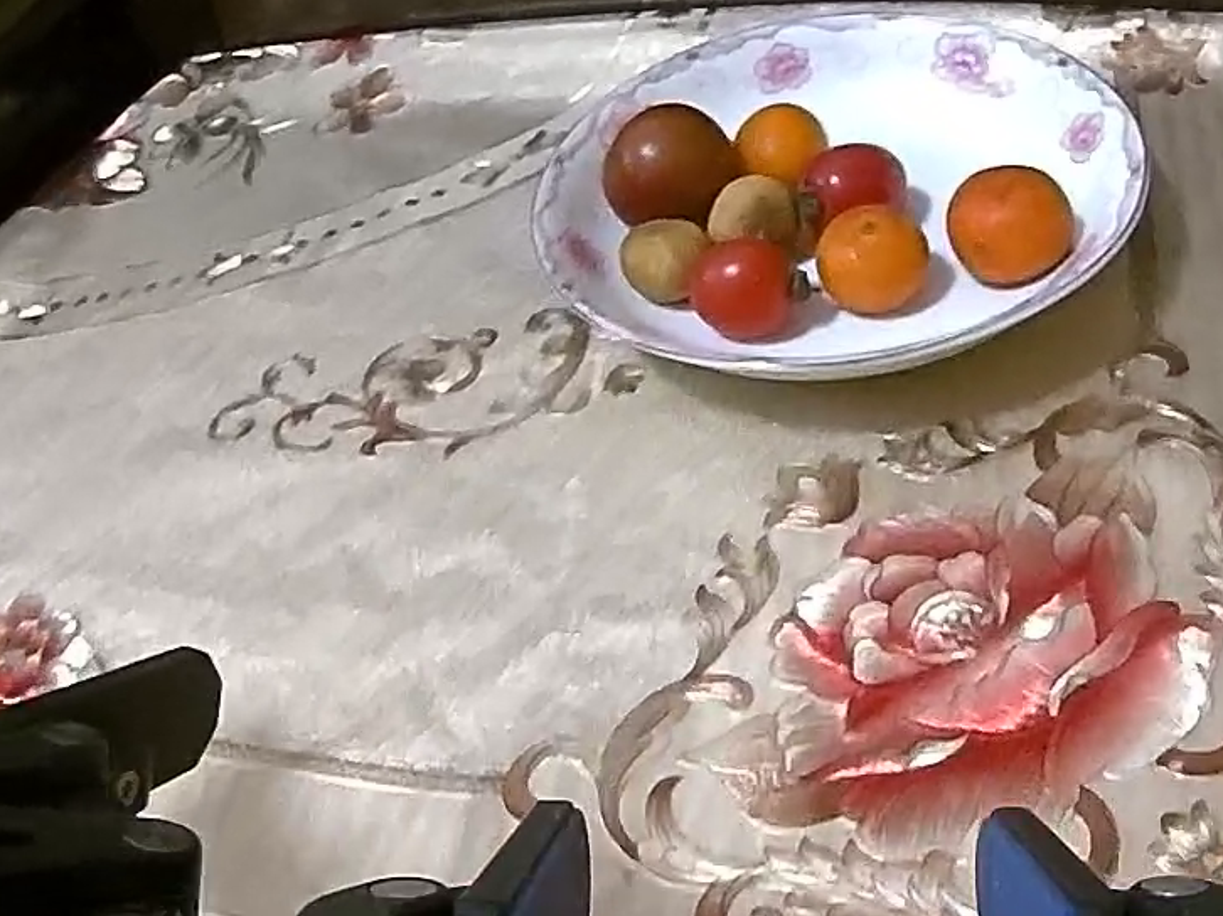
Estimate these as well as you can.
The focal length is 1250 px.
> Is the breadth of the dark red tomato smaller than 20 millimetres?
Nope.
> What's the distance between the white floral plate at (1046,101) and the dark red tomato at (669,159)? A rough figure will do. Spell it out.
One hundred twenty-three millimetres.
